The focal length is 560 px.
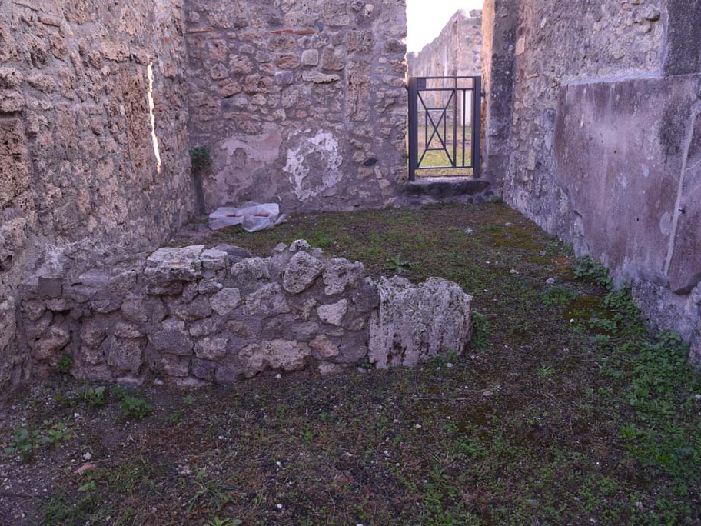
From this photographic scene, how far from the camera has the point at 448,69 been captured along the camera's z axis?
644 inches

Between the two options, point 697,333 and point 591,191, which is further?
point 591,191

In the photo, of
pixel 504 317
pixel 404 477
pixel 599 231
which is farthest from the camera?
pixel 599 231

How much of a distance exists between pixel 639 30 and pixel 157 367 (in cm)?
351

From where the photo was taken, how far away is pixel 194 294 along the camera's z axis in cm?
274

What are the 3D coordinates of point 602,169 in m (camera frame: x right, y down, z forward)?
(1.82, -0.68, 4.09)

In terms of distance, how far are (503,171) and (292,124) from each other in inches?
101

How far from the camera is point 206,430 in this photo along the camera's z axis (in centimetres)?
246

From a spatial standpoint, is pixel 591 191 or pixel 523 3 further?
pixel 523 3

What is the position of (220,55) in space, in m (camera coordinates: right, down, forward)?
(-1.39, -2.22, 5.94)

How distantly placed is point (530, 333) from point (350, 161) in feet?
11.9

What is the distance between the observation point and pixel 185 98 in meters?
5.91

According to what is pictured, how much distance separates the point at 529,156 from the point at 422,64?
16.7 meters

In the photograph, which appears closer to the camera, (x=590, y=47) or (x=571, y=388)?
(x=571, y=388)

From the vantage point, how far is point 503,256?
4688 millimetres

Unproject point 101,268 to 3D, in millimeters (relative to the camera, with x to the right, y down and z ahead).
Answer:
(-1280, 30, 2828)

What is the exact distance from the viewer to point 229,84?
6.01 metres

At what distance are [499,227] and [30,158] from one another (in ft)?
13.8

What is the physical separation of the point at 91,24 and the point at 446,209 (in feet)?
13.6

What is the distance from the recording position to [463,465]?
7.33 feet

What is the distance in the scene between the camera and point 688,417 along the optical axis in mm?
2468

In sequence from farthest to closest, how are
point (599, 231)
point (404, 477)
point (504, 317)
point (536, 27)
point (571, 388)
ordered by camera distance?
point (536, 27), point (599, 231), point (504, 317), point (571, 388), point (404, 477)

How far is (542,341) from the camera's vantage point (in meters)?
3.21
